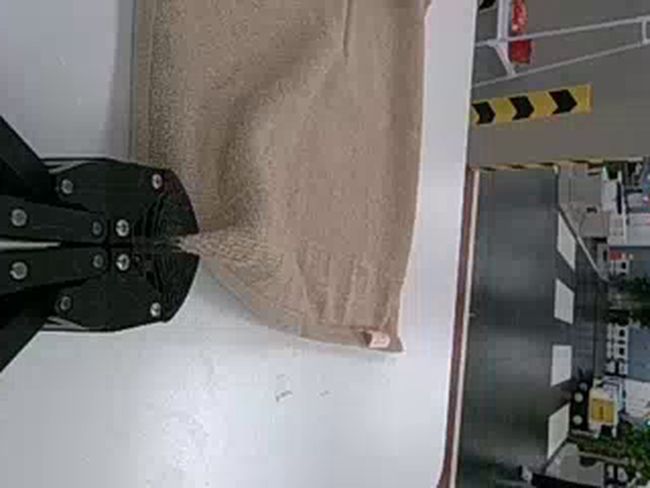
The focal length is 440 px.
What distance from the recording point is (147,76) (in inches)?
9.33

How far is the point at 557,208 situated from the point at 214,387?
6.836m

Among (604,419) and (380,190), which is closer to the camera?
(380,190)

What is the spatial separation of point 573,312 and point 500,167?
19.601 ft

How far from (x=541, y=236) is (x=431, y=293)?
5.291 metres

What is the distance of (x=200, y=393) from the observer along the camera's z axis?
0.846 ft

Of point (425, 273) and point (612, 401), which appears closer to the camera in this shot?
point (425, 273)

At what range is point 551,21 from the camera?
2.113 metres

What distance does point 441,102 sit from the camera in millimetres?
532

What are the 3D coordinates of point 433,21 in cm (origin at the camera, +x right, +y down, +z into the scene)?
(13.0, -26.5, 51.6)

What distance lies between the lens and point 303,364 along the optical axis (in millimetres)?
328

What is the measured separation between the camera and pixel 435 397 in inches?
20.40

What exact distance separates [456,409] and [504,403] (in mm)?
1324

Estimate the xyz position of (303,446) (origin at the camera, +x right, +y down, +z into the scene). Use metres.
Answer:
(-0.015, 0.150, 0.328)

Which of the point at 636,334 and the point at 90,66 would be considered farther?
the point at 636,334

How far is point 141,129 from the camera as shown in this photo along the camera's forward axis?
0.782ft

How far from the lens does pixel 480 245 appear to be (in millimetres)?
3255
